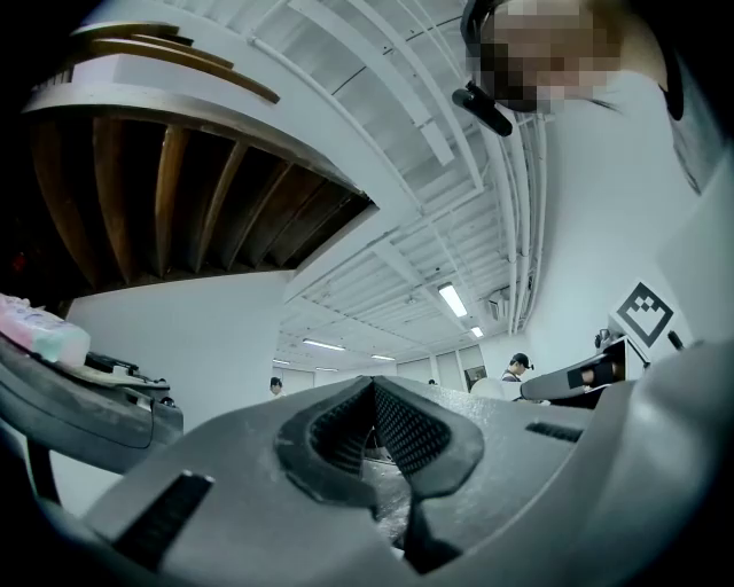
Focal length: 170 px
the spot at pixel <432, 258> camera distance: 2.13m
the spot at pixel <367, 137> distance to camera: 0.81m
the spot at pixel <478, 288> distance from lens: 2.72m
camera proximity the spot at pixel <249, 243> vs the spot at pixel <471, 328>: the spot at pixel <249, 243>
